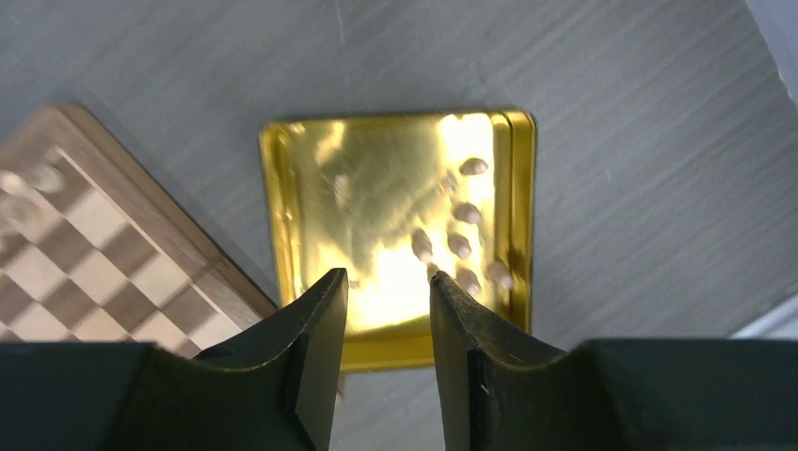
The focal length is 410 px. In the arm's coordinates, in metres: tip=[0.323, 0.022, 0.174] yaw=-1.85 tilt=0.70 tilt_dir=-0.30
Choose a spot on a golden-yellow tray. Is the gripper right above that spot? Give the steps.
Golden-yellow tray: pixel (377, 182)
Going straight down, the gripper lands at: (386, 219)
Gap right in the picture ~ -0.006 m
Gap up in the picture ~ 0.026 m
Picture right, in the arm's axes = (cos(yaw), sin(yaw)) = (cos(-1.85), sin(-1.85)) = (-0.276, -0.961)
Picture up, in the arm's axes = (-sin(yaw), cos(yaw)) = (0.961, -0.276)
Move = gap right * picture right + gap up * picture up = -0.006 * (-0.276, -0.961) + 0.026 * (0.961, -0.276) = (0.027, -0.001) m
New position = tip + move = (0.323, 0.022) + (0.027, -0.001) = (0.350, 0.021) m
Distance to move = sqrt(0.027**2 + (-0.001)**2) = 0.027 m
Lined up (within 0.02 m)? 0.027 >= 0.02, so no
